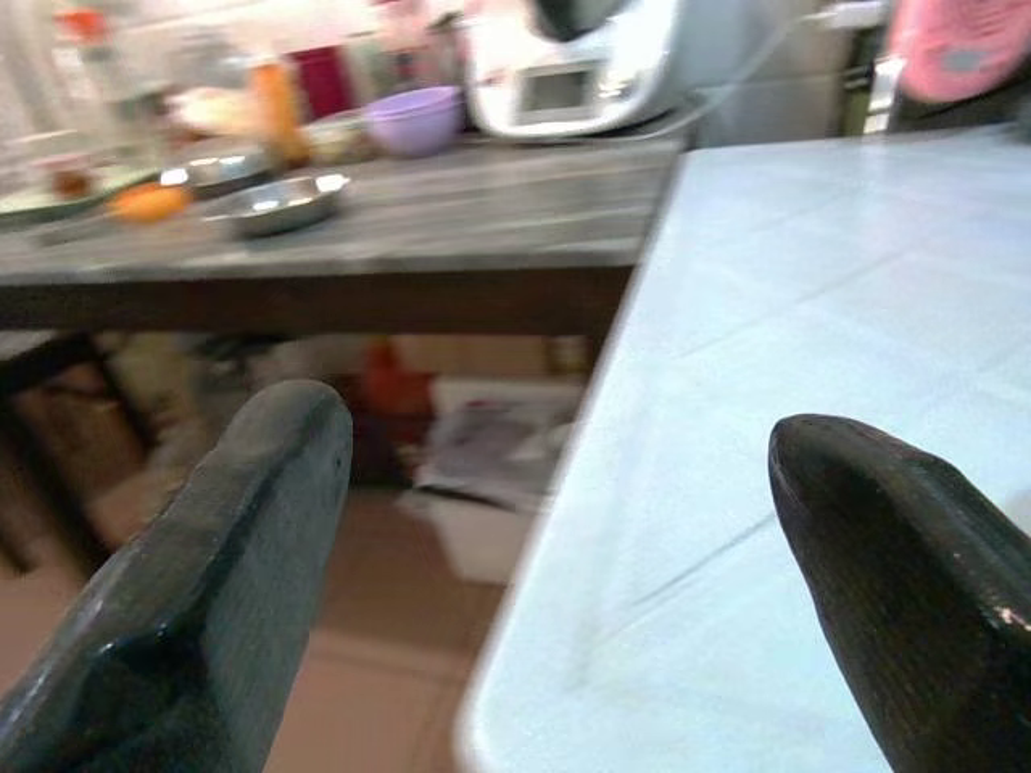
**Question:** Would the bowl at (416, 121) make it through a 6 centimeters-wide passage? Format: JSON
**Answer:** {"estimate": false}

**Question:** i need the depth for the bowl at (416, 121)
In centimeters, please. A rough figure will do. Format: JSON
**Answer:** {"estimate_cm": 90}

